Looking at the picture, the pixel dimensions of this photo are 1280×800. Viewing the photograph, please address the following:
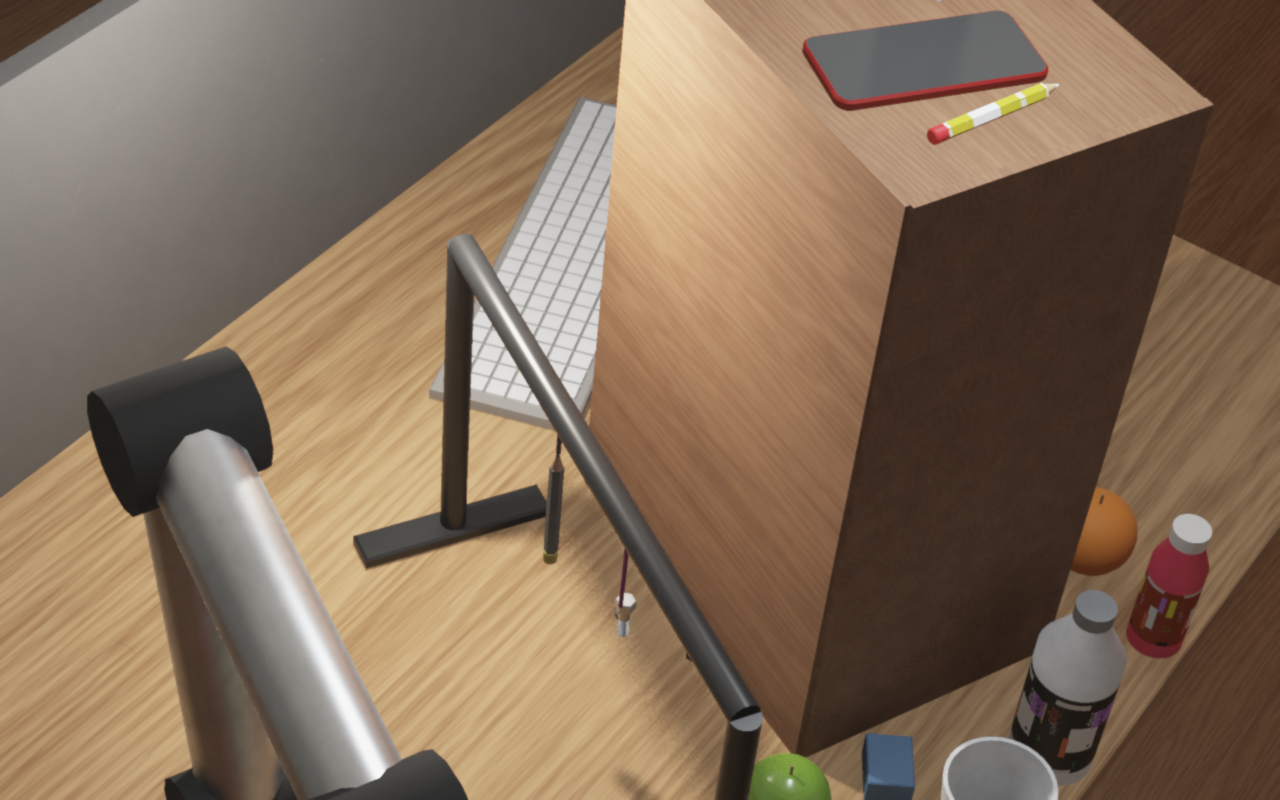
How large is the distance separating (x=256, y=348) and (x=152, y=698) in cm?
38.6

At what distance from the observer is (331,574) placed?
74.78 inches

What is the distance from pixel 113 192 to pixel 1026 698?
2.624ft

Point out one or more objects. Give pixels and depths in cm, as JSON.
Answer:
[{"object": "bottle", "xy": [1071, 687], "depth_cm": 172.5}]

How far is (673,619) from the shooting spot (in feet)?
4.88

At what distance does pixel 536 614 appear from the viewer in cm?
188.6

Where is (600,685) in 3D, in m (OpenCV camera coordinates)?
(-0.030, 0.220, 1.841)

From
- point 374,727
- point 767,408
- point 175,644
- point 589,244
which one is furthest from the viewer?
point 589,244

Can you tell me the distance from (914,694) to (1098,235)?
1.462 ft

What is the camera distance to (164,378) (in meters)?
1.41

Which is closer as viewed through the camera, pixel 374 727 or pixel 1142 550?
pixel 374 727

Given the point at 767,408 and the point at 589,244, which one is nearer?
the point at 767,408

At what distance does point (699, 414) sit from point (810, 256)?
0.25 m

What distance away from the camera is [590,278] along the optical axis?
2.15 metres

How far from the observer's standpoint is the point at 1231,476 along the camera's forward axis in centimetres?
205.4

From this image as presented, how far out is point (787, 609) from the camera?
1.74 m

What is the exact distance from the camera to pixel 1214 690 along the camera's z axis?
306.7 centimetres

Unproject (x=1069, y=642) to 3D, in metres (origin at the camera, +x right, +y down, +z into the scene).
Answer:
(0.309, 0.174, 1.720)
